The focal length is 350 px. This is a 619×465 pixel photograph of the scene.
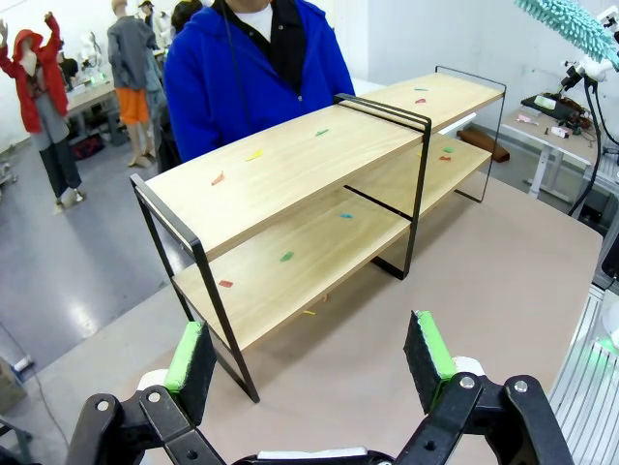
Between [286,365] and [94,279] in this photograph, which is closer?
[286,365]

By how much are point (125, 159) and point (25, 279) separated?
1.721 m

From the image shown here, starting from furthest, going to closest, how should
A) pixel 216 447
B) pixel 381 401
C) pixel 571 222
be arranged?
pixel 571 222, pixel 381 401, pixel 216 447

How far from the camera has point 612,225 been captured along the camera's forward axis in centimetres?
140.5

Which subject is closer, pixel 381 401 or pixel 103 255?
pixel 381 401

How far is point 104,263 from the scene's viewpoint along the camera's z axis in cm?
210.9

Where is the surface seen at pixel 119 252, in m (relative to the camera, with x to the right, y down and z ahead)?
(-1.316, 0.102, 2.191)

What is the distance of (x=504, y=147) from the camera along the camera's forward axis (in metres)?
2.934

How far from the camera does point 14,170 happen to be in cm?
350.6

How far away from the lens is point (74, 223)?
2501 millimetres

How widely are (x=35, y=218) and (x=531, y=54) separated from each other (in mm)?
4810

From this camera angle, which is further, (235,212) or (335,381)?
(335,381)

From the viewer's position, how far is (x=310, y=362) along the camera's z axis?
607 millimetres

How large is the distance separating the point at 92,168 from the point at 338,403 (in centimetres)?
373.3

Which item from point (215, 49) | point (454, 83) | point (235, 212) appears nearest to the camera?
point (235, 212)

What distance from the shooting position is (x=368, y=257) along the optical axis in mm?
582

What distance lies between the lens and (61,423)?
1.220 meters

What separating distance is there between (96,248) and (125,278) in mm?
504

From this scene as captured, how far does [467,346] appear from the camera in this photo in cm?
60.7

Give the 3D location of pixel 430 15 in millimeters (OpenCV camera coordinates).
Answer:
(1141, -2085, 2694)

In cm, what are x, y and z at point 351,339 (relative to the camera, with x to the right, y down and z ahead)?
(8.0, 19.2, 64.1)

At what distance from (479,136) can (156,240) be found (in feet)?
9.374

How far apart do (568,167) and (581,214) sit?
104.6 centimetres
